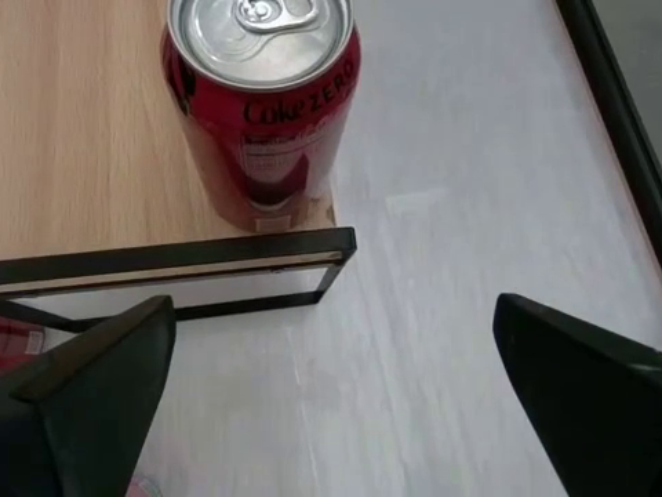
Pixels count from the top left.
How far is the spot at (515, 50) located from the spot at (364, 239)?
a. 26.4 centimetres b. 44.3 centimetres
a
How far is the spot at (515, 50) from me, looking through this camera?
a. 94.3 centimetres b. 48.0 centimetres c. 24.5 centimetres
b
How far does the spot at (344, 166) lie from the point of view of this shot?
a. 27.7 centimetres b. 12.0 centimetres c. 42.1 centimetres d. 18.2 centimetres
c
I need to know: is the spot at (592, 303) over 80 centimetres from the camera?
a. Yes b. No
b
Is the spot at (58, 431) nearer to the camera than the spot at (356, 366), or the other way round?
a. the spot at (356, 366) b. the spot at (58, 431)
b
